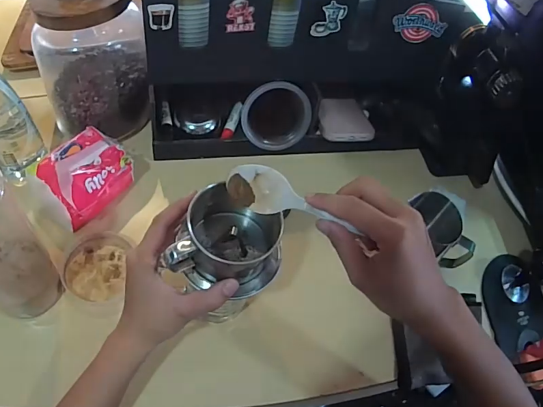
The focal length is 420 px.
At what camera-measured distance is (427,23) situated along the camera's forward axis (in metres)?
0.49

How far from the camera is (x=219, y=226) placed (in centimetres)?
36.7

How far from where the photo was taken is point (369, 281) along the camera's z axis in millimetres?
304

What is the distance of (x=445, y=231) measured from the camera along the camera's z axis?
48.5 cm

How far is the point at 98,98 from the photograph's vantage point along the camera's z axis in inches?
19.87

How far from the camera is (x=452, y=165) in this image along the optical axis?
606 mm

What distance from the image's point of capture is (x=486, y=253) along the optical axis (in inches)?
22.28

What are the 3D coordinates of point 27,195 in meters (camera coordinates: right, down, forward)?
(-0.319, -0.009, 0.488)

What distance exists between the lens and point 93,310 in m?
0.42

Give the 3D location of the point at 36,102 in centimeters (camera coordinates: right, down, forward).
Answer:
(-36.4, -16.1, 57.3)

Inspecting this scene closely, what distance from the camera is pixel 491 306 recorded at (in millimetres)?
512
